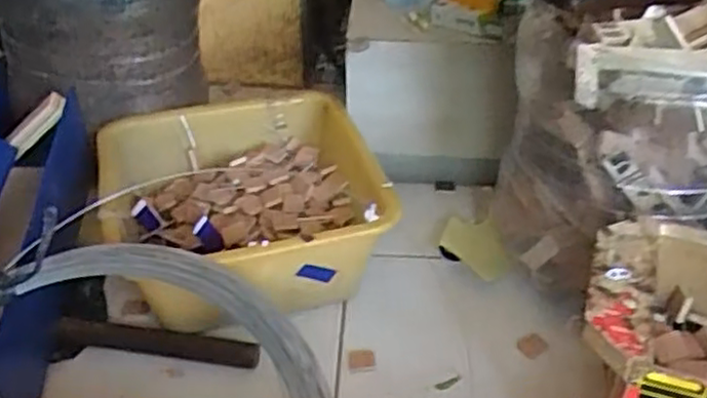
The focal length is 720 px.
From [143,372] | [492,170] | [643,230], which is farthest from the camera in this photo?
[492,170]

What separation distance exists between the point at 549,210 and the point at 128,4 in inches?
18.36

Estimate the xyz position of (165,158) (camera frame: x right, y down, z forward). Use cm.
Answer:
(-21.3, -4.6, 81.6)

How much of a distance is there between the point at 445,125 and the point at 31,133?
45.7cm

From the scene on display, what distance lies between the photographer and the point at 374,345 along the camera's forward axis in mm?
701

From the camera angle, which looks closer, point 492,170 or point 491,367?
point 491,367

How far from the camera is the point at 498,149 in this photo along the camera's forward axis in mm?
839

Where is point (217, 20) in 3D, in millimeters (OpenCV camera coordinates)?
(-196, -257, 1029)

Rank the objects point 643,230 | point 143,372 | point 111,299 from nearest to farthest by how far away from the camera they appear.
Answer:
point 643,230 < point 143,372 < point 111,299

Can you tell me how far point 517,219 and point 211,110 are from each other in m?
0.360

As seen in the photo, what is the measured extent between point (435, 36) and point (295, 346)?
402 mm

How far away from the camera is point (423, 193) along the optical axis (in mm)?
902

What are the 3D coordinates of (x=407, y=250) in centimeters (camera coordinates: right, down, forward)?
(6.2, 5.9, 81.2)

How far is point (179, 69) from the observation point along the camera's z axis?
2.625 ft

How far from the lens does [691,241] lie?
57.6cm

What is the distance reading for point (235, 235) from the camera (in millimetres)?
714

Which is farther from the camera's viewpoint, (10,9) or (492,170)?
(492,170)

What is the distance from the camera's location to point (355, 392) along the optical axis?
66.0 cm

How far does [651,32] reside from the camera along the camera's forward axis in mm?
600

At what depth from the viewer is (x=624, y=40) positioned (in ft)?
1.965

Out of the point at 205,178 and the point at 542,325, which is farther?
the point at 205,178

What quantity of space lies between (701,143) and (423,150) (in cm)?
35.5

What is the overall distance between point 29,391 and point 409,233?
0.427 m
